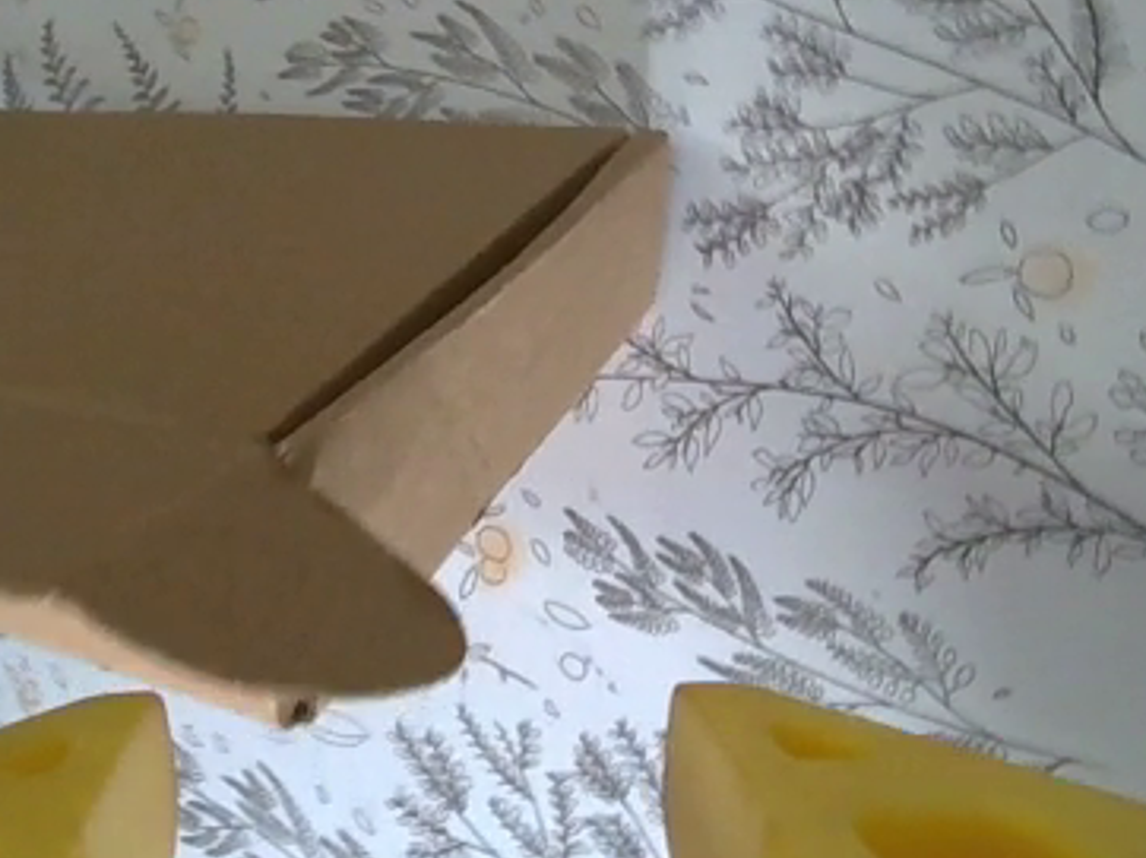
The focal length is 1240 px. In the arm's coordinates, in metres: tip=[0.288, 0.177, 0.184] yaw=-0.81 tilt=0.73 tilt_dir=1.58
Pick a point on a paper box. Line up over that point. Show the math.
Paper box: at (20, 343)
Spot straight below the gripper: (902, 483)
Offset right in the image ~ -0.088 m
Offset up in the image ~ 0.030 m
Image right, in the arm's axes = (cos(yaw), sin(yaw)) = (cos(-0.81), sin(-0.81)) = (0.689, -0.724)
Image up, in the arm's axes = (-sin(yaw), cos(yaw)) = (0.724, 0.689)
Move = offset right * image right + offset up * image up = -0.088 * (0.689, -0.724) + 0.030 * (0.724, 0.689) = (-0.039, 0.084) m
New position = tip + move = (0.288, 0.177) + (-0.039, 0.084) = (0.249, 0.261) m
Distance to move = sqrt((-0.039)**2 + 0.084**2) = 0.093 m
Lined up before moving (within 0.02 m)? 0.093 >= 0.02, so no
